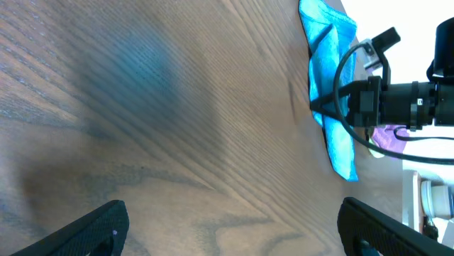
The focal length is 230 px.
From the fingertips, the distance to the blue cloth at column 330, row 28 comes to 0.38 metres.
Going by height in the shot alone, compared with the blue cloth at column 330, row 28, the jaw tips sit lower.
